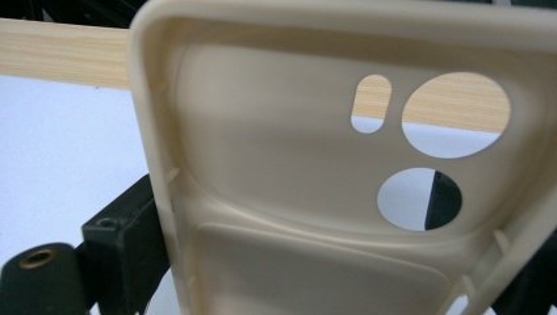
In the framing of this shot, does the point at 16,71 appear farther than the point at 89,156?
Yes

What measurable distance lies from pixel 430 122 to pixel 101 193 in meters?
0.244

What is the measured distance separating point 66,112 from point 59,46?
0.307 feet

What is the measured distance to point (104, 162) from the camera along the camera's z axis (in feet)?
0.687

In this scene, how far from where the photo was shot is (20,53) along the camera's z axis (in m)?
0.272

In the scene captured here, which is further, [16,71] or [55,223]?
[16,71]

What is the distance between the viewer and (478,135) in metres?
0.204

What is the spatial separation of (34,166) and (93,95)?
0.230ft

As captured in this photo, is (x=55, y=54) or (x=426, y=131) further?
(x=55, y=54)

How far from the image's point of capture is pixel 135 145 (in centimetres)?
21.4

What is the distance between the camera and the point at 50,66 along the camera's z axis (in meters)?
0.261

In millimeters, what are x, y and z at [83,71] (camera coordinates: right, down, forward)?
(-175, -77, 255)

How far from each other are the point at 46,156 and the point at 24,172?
18mm

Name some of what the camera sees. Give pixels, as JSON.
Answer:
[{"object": "beige phone case", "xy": [276, 183]}]

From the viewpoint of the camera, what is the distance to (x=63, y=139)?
22.1 centimetres

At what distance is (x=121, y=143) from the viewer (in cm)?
21.5

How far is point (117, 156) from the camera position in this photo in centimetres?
21.0

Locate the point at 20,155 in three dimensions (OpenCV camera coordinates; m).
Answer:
(-0.198, -0.001, 0.217)
